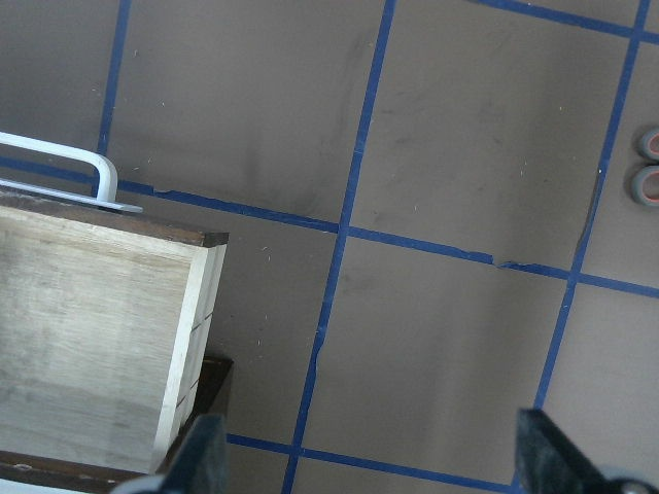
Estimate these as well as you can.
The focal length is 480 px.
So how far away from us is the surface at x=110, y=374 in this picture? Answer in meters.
Its depth is about 0.36 m.
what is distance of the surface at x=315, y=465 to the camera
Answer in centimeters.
51 cm or so.
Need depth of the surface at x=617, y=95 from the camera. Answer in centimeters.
Estimated at 46 cm.
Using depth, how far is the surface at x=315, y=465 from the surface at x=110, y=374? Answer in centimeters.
It's about 25 cm.
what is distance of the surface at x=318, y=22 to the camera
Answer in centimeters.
The depth is 45 cm.
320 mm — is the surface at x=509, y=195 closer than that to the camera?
Nope
